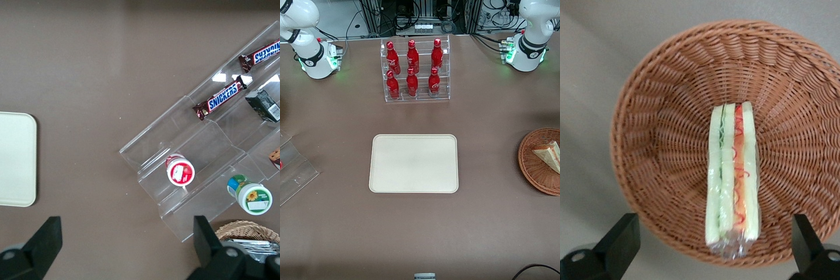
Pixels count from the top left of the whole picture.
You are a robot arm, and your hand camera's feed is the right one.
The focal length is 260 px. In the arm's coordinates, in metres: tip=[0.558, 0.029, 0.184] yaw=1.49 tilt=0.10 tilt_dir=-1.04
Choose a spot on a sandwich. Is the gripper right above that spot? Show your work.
Sandwich: at (733, 174)
Spot straight below the gripper: (733, 162)
Error right in the picture: about 0.001 m
Error up in the picture: about -0.010 m
Picture right, in the arm's axes = (cos(yaw), sin(yaw)) = (cos(1.49), sin(1.49)) = (0.081, 0.997)
Picture up, in the arm's axes = (-sin(yaw), cos(yaw)) = (-0.997, 0.081)
Move = error right * picture right + error up * picture up = 0.001 * (0.081, 0.997) + (-0.010) * (-0.997, 0.081) = (0.010, 0.000) m
New position = tip + move = (0.558, 0.029) + (0.010, 0.000) = (0.568, 0.029) m
Distance to move = sqrt(0.010^2 + 0.000^2) = 0.010 m
Lined up (within 0.02 m)? 0.010 < 0.02, so yes
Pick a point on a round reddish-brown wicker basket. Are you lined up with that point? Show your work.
Round reddish-brown wicker basket: at (809, 138)
Spot straight below the gripper: (733, 162)
Error right in the picture: about 0.089 m
Error up in the picture: about 0.009 m
Picture right, in the arm's axes = (cos(yaw), sin(yaw)) = (cos(1.49), sin(1.49)) = (0.081, 0.997)
Picture up, in the arm's axes = (-sin(yaw), cos(yaw)) = (-0.997, 0.081)
Move = error right * picture right + error up * picture up = 0.089 * (0.081, 0.997) + 0.009 * (-0.997, 0.081) = (-0.002, 0.089) m
New position = tip + move = (0.558, 0.029) + (-0.002, 0.089) = (0.556, 0.118) m
Distance to move = sqrt((-0.002)^2 + 0.089^2) = 0.089 m
Lined up (within 0.02 m)? 0.089 >= 0.02, so no
